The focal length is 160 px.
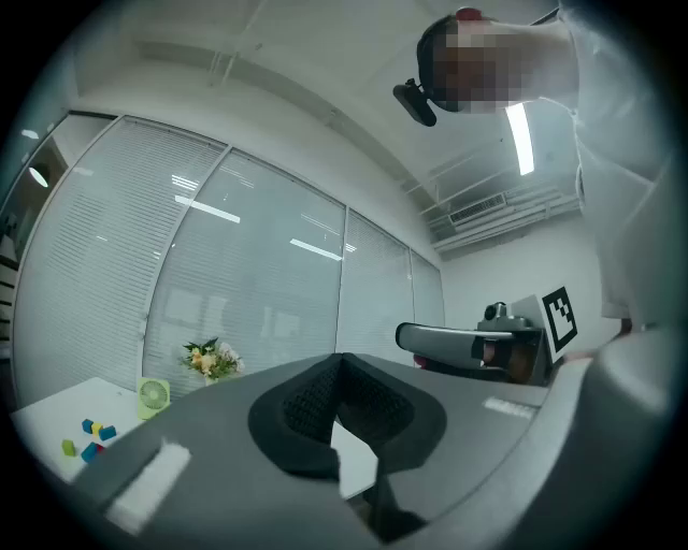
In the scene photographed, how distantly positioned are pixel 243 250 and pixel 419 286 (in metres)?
2.03

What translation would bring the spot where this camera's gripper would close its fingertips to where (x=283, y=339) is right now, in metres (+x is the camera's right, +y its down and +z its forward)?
(-0.357, 0.322, 0.748)

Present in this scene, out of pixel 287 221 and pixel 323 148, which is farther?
pixel 323 148

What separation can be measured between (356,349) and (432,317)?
5.015 ft

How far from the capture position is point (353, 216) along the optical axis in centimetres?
151.6

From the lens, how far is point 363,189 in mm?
1779

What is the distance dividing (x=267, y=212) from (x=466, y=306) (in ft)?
9.94

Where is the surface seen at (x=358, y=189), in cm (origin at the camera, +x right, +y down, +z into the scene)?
(15.8, -95.8, 170.3)

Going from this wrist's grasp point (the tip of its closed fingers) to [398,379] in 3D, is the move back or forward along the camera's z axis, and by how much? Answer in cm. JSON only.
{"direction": "back", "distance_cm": 3.9}

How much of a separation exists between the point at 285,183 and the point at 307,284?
79.6 centimetres

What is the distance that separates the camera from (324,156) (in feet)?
4.88

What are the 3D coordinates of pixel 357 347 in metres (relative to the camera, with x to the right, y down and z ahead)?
(0.097, 0.551, 1.156)

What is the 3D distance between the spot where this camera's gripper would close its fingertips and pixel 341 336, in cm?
105.6

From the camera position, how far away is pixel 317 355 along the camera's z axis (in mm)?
961

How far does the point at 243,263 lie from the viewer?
81.7cm

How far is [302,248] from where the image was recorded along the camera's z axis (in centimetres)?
107.9

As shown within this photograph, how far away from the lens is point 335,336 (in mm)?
1077

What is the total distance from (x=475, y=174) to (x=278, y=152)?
283.8cm

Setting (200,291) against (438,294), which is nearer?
(200,291)

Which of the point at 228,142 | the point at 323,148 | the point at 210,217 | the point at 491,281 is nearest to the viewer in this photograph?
the point at 210,217

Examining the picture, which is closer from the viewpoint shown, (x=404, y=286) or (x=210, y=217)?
(x=210, y=217)

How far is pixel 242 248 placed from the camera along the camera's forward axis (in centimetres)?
82.8

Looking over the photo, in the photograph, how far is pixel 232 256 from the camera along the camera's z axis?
2.584 feet

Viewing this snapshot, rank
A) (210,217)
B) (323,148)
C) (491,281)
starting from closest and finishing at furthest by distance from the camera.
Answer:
(210,217) < (323,148) < (491,281)

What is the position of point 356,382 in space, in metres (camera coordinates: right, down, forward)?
(0.007, 0.066, 0.087)

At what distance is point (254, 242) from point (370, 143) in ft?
7.11

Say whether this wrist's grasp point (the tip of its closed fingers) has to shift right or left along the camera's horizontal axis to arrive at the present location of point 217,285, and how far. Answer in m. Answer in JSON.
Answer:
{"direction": "left", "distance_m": 0.657}
